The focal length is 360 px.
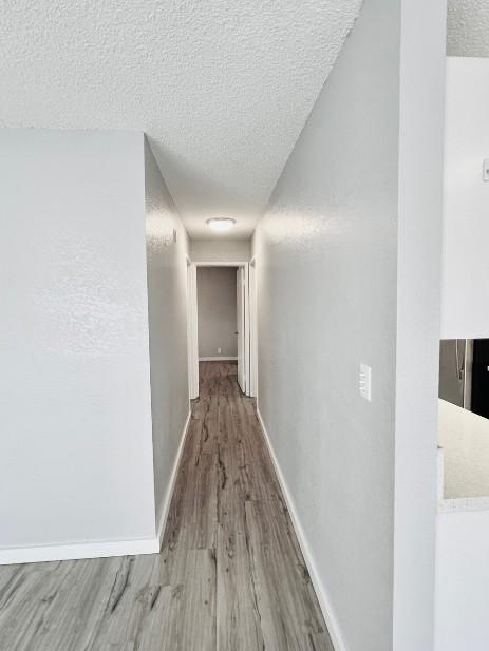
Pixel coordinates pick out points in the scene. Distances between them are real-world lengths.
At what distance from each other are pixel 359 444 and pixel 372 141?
3.20 ft

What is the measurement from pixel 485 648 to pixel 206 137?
2.47 m

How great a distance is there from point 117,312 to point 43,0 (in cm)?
132

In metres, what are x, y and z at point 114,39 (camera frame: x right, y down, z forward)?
(-0.47, -1.04, 1.31)

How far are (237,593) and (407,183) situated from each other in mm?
1944

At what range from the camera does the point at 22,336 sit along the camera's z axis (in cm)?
201

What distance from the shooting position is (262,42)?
4.33 ft

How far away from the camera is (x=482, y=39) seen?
1.36m

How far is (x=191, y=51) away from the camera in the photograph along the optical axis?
1364mm

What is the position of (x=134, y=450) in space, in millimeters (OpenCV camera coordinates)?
(-628, 713, 2087)

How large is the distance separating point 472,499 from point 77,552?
6.82 feet

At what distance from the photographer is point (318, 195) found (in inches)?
67.4

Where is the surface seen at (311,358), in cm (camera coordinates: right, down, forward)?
(35, 17, 189)

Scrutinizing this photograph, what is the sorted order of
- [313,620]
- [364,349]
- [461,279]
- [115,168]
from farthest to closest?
[115,168] > [313,620] > [364,349] > [461,279]

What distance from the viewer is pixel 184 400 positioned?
388cm

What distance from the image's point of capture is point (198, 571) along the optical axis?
195 centimetres

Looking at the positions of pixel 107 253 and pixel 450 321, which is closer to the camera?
pixel 450 321

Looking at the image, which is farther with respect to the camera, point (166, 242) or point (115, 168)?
point (166, 242)

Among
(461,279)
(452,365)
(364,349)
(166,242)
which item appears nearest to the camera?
(461,279)

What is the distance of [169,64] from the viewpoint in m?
1.45

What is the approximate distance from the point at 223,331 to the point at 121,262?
6.54 m

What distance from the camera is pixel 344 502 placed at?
1.41m

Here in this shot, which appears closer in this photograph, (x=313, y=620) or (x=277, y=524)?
(x=313, y=620)
